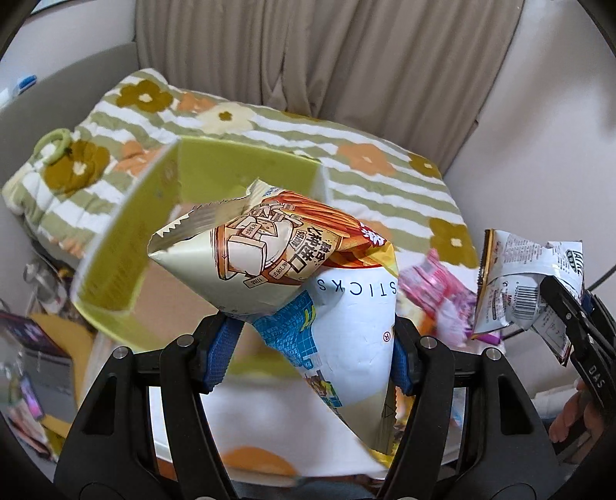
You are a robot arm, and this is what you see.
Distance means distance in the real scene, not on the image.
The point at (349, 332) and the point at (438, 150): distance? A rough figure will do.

roughly 1509 millimetres

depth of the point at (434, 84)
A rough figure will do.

roughly 982 millimetres

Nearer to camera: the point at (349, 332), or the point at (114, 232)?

the point at (349, 332)

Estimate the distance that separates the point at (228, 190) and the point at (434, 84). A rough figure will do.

roughly 1286 millimetres

